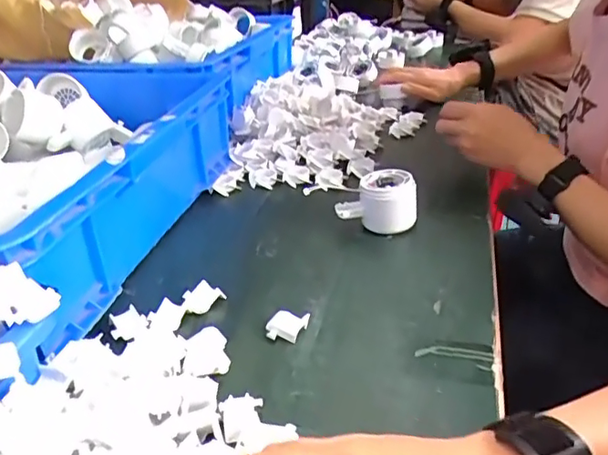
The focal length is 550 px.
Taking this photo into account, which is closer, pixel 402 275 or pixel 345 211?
pixel 402 275

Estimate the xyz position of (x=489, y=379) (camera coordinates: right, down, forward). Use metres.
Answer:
(0.135, 0.111, 0.400)

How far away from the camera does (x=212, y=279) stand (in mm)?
524

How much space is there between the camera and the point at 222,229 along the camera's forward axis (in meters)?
0.612

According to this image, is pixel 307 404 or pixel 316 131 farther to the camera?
pixel 316 131

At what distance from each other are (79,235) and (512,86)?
3.861ft

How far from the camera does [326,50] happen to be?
3.548ft

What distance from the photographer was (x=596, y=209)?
1.787 feet

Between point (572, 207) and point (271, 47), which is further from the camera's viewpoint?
point (271, 47)

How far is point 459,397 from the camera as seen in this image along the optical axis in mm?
392

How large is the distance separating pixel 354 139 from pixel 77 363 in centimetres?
48.3

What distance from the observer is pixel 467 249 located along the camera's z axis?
0.555 m

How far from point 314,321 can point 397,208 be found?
0.161m

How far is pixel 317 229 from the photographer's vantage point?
0.578 metres

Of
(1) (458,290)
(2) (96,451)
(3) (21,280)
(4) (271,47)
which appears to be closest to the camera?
(2) (96,451)

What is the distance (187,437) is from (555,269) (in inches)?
20.03

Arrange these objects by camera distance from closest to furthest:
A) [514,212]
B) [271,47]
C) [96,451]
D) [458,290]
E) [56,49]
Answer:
[96,451] → [458,290] → [514,212] → [56,49] → [271,47]

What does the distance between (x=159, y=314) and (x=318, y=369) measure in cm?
14.8

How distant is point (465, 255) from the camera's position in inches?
21.47

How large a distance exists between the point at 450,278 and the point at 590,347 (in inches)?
11.72

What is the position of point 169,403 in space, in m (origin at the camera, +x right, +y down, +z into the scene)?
(-0.084, 0.110, 0.343)

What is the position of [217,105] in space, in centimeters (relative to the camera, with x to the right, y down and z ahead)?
(-10.8, -15.2, 68.2)

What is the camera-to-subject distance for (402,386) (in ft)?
1.327
